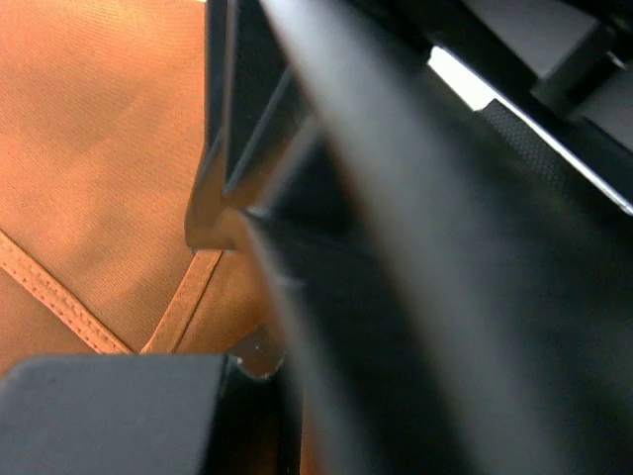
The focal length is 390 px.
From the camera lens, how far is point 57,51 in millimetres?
144

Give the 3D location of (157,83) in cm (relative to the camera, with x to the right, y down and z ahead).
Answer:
(-6.3, -6.1, 15.0)

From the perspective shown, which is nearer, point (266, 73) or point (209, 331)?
point (266, 73)

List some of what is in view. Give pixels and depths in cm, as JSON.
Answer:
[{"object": "flat stitched hem", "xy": [60, 298], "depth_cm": 13.7}]

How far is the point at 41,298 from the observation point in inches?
5.35

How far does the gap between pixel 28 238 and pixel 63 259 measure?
14 mm

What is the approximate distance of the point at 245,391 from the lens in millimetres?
42

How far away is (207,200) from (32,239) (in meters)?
0.083

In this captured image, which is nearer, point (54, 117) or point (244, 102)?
point (244, 102)

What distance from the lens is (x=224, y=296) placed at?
5.92 inches

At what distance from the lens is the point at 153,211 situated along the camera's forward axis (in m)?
0.146

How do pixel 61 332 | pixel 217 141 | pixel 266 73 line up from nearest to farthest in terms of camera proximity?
pixel 266 73 < pixel 217 141 < pixel 61 332

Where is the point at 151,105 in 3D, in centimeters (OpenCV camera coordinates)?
(-6.5, -5.2, 15.0)

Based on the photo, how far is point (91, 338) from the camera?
13.7cm

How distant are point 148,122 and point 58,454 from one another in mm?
142

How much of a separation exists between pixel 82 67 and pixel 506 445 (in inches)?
6.92

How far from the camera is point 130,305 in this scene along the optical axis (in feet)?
0.467

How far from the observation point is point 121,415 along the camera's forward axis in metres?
0.032
